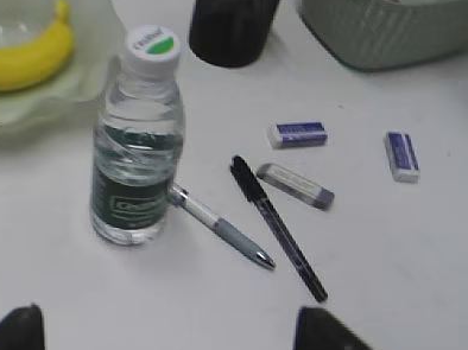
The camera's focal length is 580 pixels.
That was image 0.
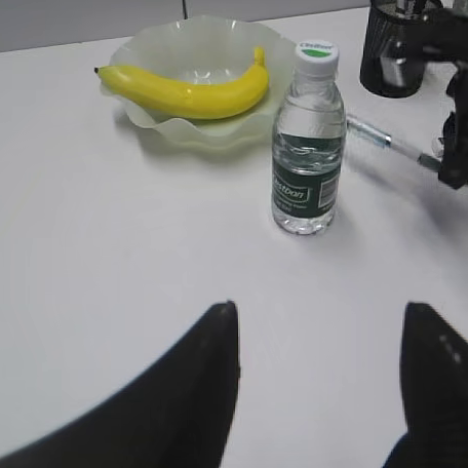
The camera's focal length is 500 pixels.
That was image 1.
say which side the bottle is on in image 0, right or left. left
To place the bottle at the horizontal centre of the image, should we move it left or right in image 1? left
